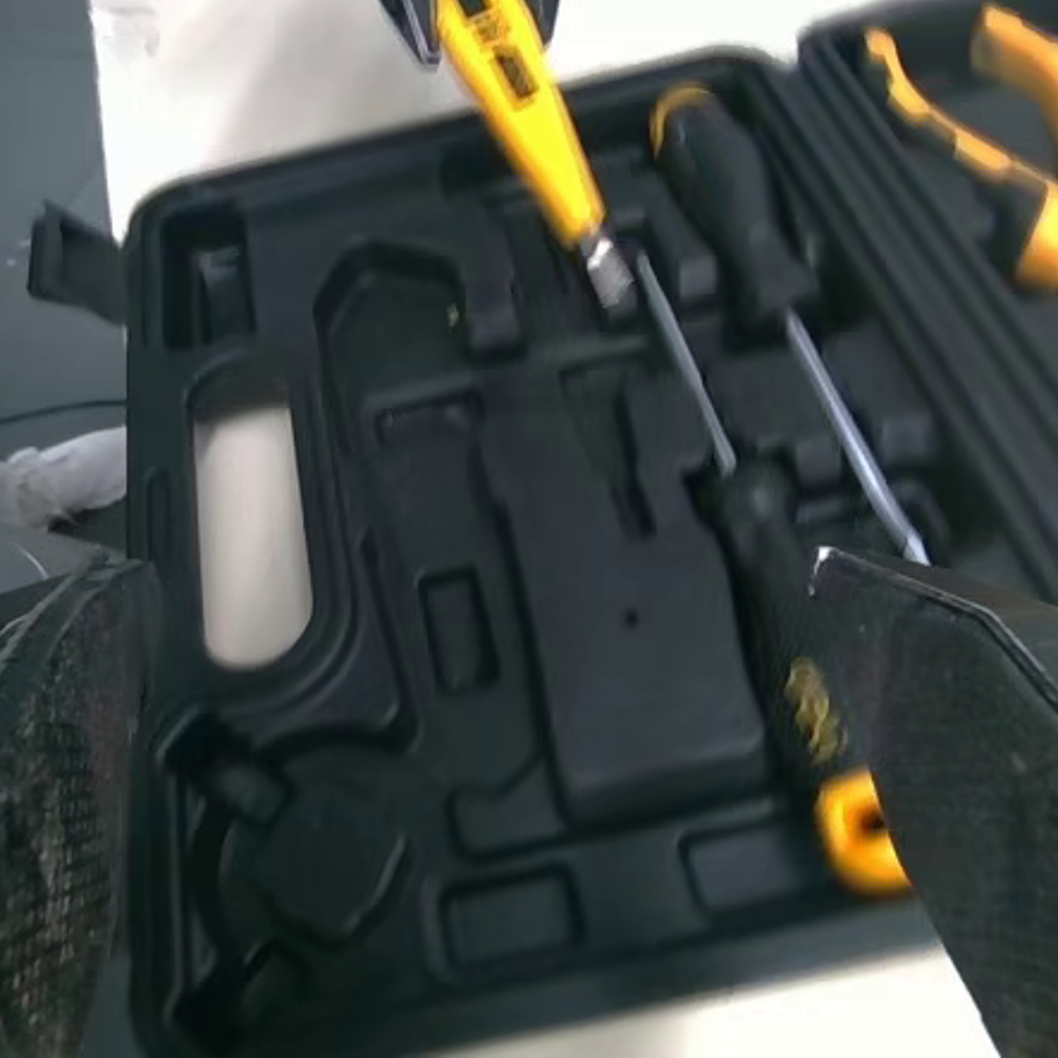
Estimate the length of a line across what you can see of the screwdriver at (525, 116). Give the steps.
Real size ≈ 1.7 cm
Edge pixels: (493, 133), (561, 99)
Size in pixels = √((561 - 493)² + (133 - 99)²) = 76 px
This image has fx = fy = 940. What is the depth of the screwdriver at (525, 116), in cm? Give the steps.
Depth = focal length · real size / size in pixels = 940 · 1.7 / 76 = 21.0 cm
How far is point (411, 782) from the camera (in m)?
0.190
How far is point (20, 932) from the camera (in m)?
0.063
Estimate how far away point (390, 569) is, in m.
0.215
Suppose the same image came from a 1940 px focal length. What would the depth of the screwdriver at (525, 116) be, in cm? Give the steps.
Depth = focal length · real size / size in pixels = 1940 · 1.7 / 76 = 43.4 cm
